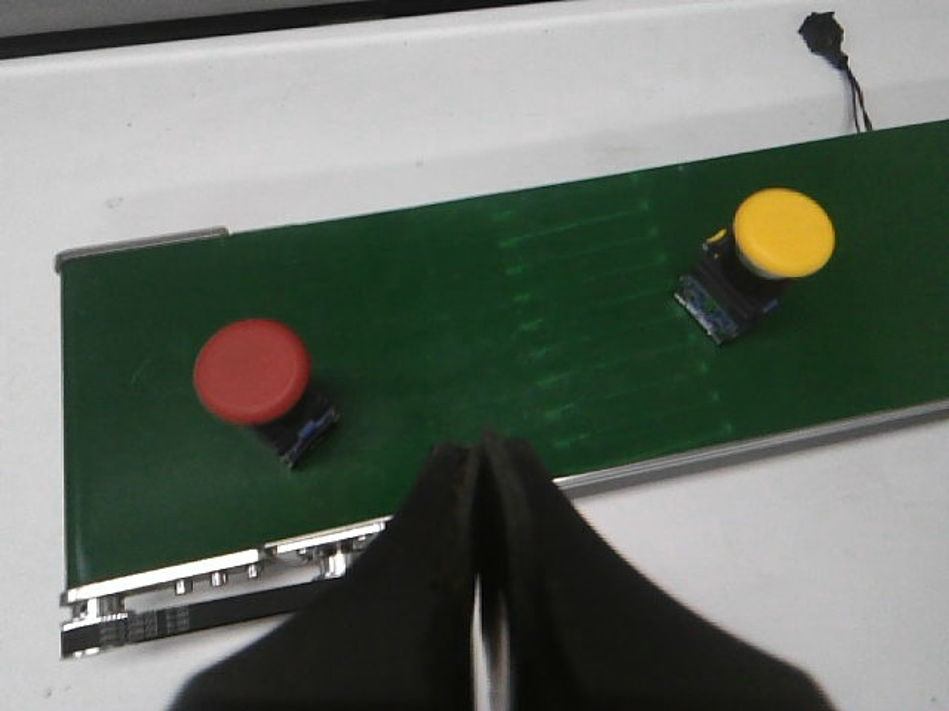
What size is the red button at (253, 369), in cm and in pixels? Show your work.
Actual size: about 4.0 cm
Edges: (221, 418), (284, 324)
Size in the image = sqrt((284 - 221)^2 + (418 - 324)^2) = 113 px
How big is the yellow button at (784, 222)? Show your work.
Actual size: about 3.7 cm
Edges: (784, 188), (784, 276)
Size in the image = 276 - 188 = 88 px
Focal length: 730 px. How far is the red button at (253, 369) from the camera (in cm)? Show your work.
Distance = focal length * actual size / size in the image = 730 * 4.0 / 113 = 25.8 cm
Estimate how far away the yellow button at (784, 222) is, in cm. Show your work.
Distance = focal length * actual size / size in the image = 730 * 3.7 / 88 = 30.7 cm
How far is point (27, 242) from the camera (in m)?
0.416
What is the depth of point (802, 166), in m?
0.381
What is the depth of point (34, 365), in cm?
39.2
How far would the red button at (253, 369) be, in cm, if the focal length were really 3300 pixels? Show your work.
Distance = focal length * actual size / size in the image = 3300 * 4.0 / 113 = 116.8 cm
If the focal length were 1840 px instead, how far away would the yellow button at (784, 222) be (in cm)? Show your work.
Distance = focal length * actual size / size in the image = 1840 * 3.7 / 88 = 77.4 cm
